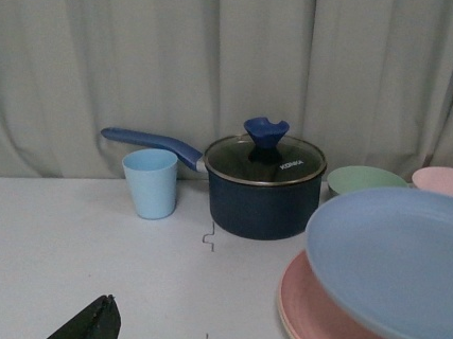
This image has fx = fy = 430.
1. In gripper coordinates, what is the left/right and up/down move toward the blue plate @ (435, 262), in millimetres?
right: 180 millimetres, down: 182 millimetres
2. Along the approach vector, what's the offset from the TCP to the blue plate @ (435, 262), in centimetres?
approximately 25.6 centimetres
